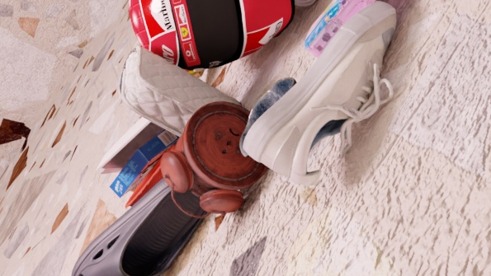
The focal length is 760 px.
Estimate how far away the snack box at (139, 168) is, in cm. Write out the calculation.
Opposite edges: (168, 132), (113, 192)
Physical span across the line of sight ≈ 14.3 cm
Apparent span = √((168 − 113)² + (192 − 132)²) = 81 px
Depth = focal length × physical span / apparent span = 760 × 14.3 / 81 = 134.2 cm
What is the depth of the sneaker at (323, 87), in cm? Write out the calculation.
Opposite edges: (395, 9), (252, 159)
Physical span across the line of sight ≈ 22.3 cm
Apparent span = √((395 − 252)² + (159 − 9)²) = 207 px
Depth = focal length × physical span / apparent span = 760 × 22.3 / 207 = 81.9 cm
